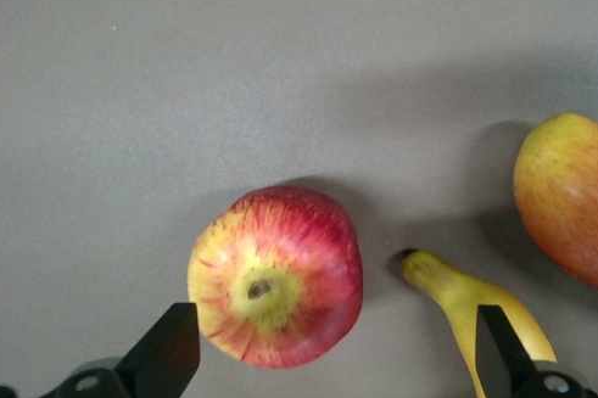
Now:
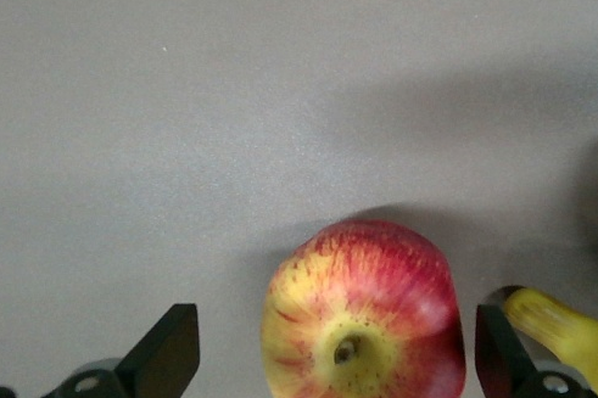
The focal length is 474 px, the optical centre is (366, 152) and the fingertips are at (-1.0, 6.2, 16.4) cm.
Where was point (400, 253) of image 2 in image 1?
[299, 207]
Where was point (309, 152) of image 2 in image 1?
[243, 128]
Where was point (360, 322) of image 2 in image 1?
[268, 265]
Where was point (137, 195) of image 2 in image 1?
[84, 159]
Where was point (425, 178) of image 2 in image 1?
[342, 154]
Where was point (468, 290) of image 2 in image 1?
[374, 251]
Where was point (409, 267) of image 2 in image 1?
[307, 218]
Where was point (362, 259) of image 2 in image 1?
[267, 214]
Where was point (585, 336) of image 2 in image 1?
[462, 289]
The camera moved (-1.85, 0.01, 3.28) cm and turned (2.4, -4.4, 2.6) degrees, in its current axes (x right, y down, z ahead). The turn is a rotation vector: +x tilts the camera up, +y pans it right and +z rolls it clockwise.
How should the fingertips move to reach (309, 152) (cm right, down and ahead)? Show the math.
In image 1: (243, 128)
Lens distortion: small
Corrected for the turn = (243, 128) rotated by (-2.4, 4.4, -2.6) degrees = (281, 153)
Shift in x = 281 - 309 = -28 px
Pixels from centre = 281 - 366 = -85 px
Depth = (focal length * move right - pixels from centre * move ahead) / shift = (474 * (-1.85) - (-85) * 3.28) / (-28) = (-876.9 - (-278.8)) / (-28) = -598.1 / (-28) = 21.4 cm
Right of the camera = (x - centre x) * depth / focal length = (309 - 366) * 21.4 / 474 = -2.6 cm
Down from the camera = (y - centre y) * depth / focal length = (152 - 152) * 21.4 / 474 = 0.0 cm
From the fingertips = (right, down, depth) - fingertips = (-2.6, 0.0, 21.4) - (-1.0, 6.2, 16.4) = (-1.6, -6.2, 5.0) cm
Would the fingertips close on that exact spot? no
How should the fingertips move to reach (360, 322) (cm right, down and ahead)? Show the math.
In image 1: (268, 265)
Lens distortion: small
Corrected for the turn = (268, 265) rotated by (-2.4, 4.4, -2.6) degrees = (310, 288)
Shift in x = 310 - 360 = -50 px
Pixels from centre = 310 - 366 = -56 px
Depth = (focal length * move right - pixels from centre * move ahead) / shift = (474 * (-1.85) - (-56) * 3.28) / (-50) = (-876.9 - (-183.68)) / (-50) = -693.22 / (-50) = 13.9 cm
Right of the camera = (x - centre x) * depth / focal length = (360 - 366) * 13.9 / 474 = -0.2 cm
Down from the camera = (y - centre y) * depth / focal length = (322 - 152) * 13.9 / 474 = 5.0 cm
From the fingertips = (right, down, depth) - fingertips = (-0.2, 5.0, 13.9) - (-1.0, 6.2, 16.4) = (0.8, -1.2, -2.5) cm
Would the fingertips close on that exact spot? maybe
